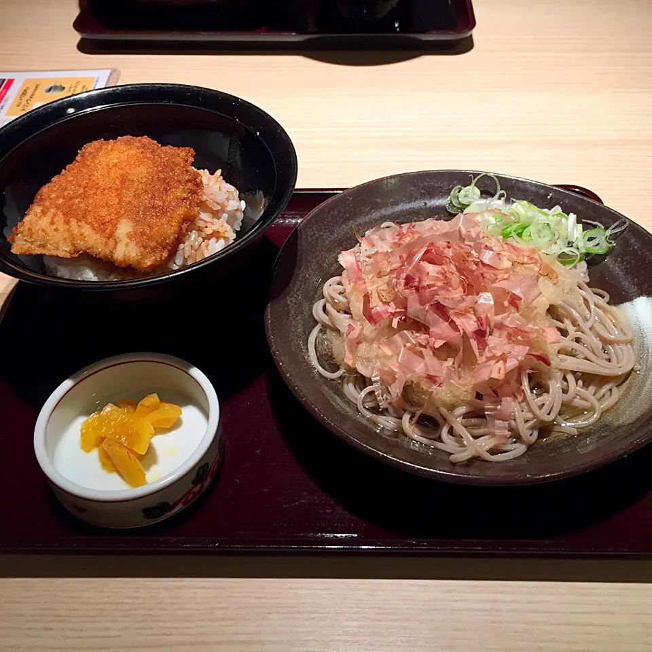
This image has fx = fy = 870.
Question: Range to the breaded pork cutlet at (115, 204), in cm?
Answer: Approximately 45.2 cm.

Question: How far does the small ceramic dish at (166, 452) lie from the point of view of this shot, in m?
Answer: It's 0.417 m away.

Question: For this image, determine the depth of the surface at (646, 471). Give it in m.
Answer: About 0.420 m.

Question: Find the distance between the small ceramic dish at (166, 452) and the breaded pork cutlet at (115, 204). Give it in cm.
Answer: It comes to 13.3 cm.

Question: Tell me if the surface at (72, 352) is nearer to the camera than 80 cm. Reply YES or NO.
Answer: YES.

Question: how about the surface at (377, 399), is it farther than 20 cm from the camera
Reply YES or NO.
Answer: YES.

